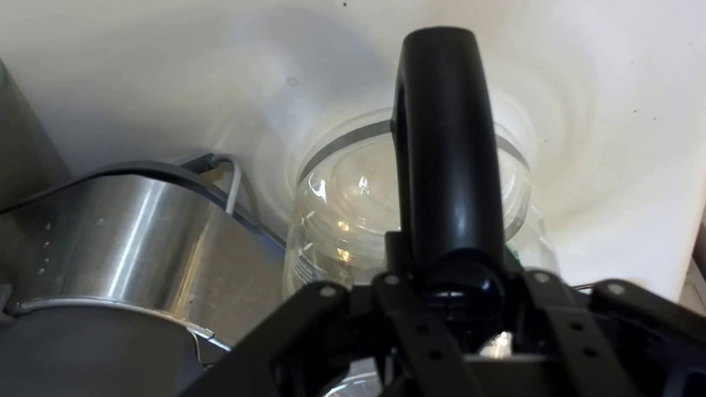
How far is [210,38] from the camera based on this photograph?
21.1 cm

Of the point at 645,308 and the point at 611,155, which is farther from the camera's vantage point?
the point at 611,155

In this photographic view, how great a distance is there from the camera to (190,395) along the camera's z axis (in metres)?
0.08

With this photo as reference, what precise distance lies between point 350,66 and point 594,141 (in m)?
0.15

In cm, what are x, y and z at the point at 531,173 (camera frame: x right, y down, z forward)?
(11.5, -1.6, 27.8)

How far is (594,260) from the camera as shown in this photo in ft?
1.19

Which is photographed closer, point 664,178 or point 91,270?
point 91,270

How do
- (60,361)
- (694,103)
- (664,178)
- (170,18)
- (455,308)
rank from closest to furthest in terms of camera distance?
(455,308)
(60,361)
(170,18)
(694,103)
(664,178)

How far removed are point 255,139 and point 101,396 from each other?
152 millimetres

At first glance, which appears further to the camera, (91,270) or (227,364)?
(91,270)

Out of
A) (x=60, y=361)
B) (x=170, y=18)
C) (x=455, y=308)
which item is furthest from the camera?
(x=170, y=18)

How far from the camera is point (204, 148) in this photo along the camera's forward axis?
269 mm

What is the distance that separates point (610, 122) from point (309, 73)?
6.72 inches

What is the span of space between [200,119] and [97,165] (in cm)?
8.8

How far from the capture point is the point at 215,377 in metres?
0.09

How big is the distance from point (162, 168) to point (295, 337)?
0.15 m

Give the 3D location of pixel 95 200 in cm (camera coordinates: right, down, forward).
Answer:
(-11.5, 0.1, 19.8)

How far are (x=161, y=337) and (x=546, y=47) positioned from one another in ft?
0.72

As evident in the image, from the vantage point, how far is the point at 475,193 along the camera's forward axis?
13.2 cm

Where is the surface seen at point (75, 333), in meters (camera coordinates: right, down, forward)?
(-0.106, 0.052, 0.168)

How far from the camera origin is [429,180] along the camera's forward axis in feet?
0.45

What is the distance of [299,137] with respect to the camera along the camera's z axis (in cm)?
26.0

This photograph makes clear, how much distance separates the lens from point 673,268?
371 millimetres
